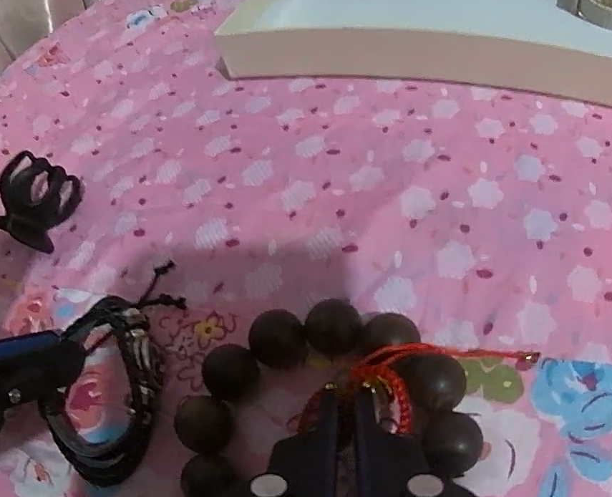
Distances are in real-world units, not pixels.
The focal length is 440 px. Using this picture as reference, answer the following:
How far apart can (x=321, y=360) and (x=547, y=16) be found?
0.298m

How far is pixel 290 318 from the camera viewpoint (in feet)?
0.475

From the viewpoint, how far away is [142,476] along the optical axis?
13.4cm

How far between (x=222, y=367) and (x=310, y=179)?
9.8 cm

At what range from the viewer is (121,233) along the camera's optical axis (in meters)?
0.208

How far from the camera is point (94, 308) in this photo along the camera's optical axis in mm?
168

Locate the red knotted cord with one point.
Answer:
(386, 382)

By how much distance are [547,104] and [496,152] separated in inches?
2.18

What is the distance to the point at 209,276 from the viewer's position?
180 millimetres

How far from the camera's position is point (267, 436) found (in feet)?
0.443

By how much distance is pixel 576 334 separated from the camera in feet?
0.436

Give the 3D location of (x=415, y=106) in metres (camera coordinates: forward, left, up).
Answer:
(0.220, -0.056, 0.076)

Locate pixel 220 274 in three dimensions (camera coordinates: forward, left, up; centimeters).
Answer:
(17.9, 3.5, -1.0)

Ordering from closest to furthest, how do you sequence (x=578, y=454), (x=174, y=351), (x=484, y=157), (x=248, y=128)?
(x=578, y=454) < (x=174, y=351) < (x=484, y=157) < (x=248, y=128)

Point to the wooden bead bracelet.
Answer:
(321, 389)

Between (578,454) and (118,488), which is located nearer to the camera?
(578,454)

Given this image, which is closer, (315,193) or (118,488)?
(118,488)

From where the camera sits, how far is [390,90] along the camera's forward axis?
23.2 cm

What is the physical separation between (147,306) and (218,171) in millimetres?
78
